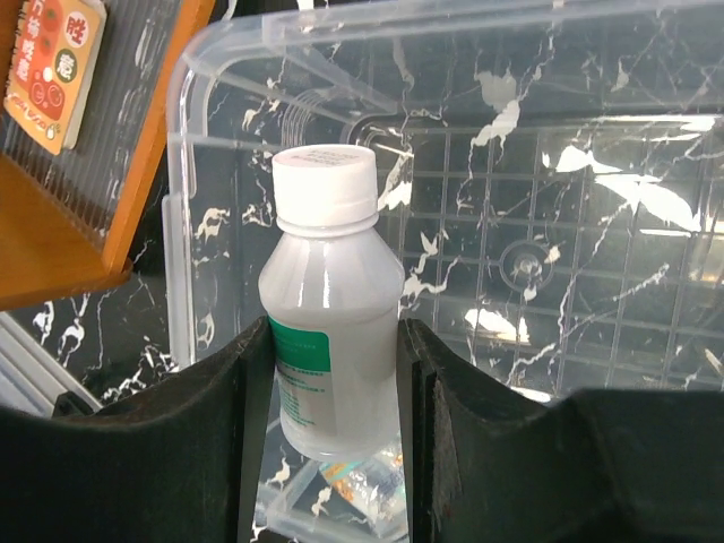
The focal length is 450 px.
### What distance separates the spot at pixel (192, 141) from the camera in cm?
14.7

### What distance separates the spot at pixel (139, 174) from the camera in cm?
28.4

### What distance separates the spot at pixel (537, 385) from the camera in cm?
23.0

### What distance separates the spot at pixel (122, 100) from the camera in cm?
30.5

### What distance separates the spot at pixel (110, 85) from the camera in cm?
30.7

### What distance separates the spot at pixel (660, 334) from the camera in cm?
20.4

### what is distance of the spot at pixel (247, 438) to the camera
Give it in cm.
10.5

